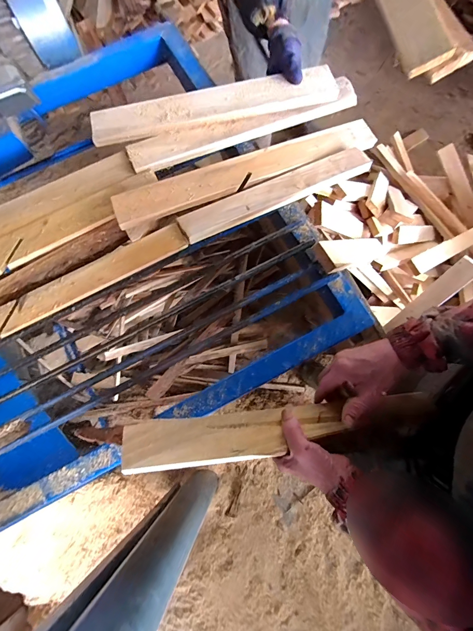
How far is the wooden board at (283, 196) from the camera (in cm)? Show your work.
Edge pixels: (184, 232), (367, 155)
Actual size ≈ 37.2 cm
Apparent size = √((367 - 184)² + (232 - 155)²) = 199 px
Focal length ≈ 310 px
Depth = focal length × actual size / apparent size = 310 × 37.2 / 199 = 57.9 cm
